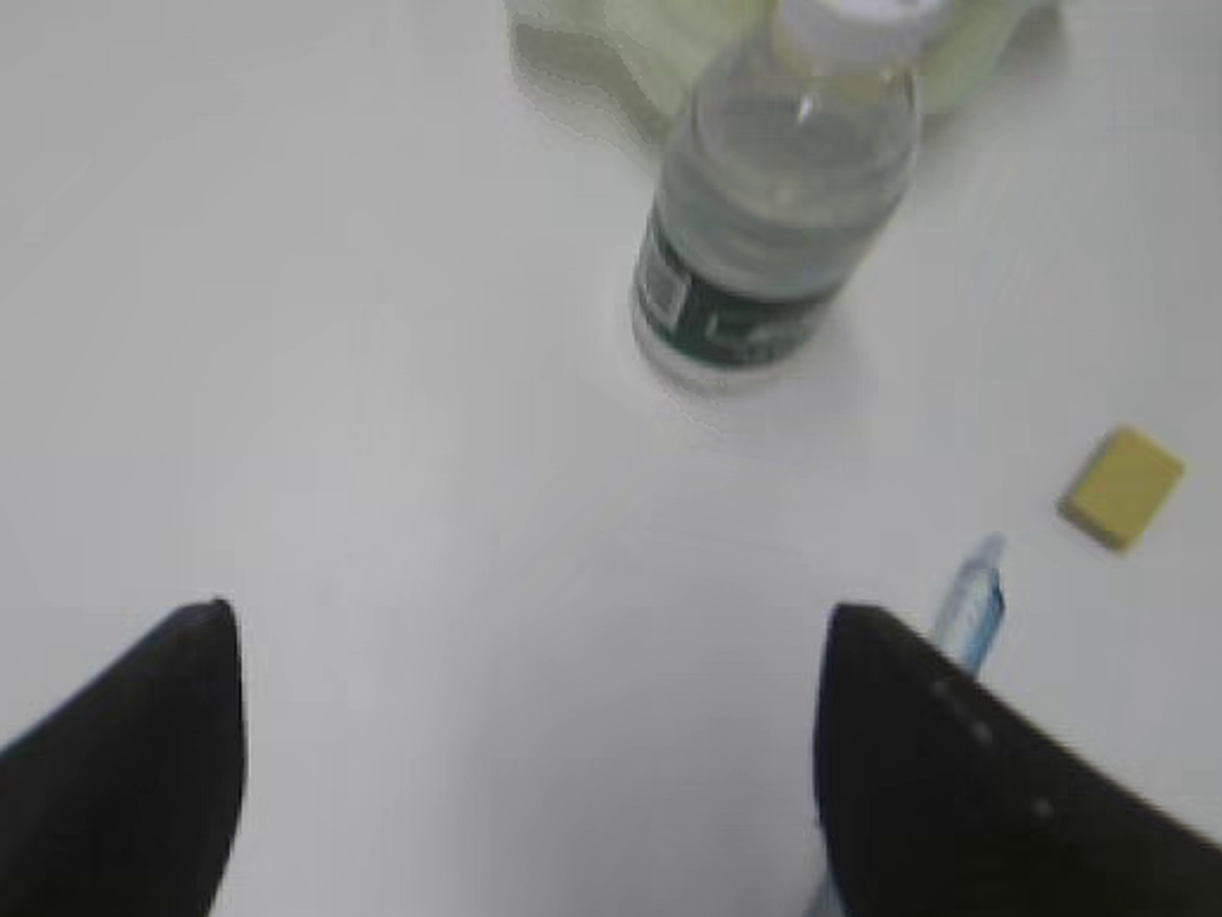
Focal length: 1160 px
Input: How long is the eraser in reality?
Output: 3.4 centimetres
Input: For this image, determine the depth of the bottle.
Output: 26.9 centimetres
